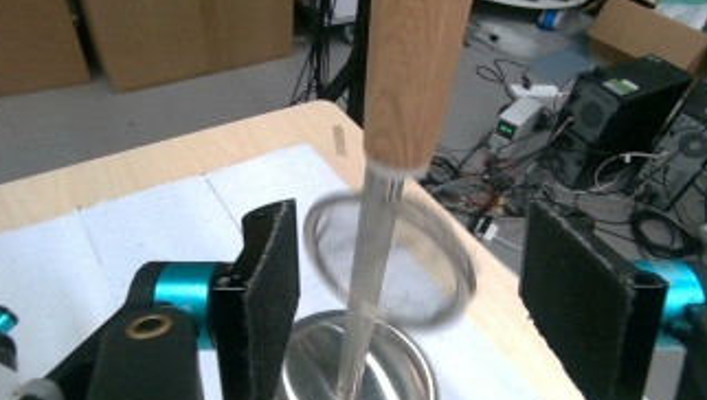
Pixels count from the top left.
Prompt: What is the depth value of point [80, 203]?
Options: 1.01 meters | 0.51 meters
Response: 0.51 meters

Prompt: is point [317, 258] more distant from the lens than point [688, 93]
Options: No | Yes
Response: No

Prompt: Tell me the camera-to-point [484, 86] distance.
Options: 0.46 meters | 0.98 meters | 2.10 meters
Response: 2.10 meters

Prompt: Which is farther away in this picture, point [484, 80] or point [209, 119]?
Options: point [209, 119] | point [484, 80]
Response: point [484, 80]

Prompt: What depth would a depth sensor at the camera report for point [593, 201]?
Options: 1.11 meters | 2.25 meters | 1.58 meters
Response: 1.58 meters

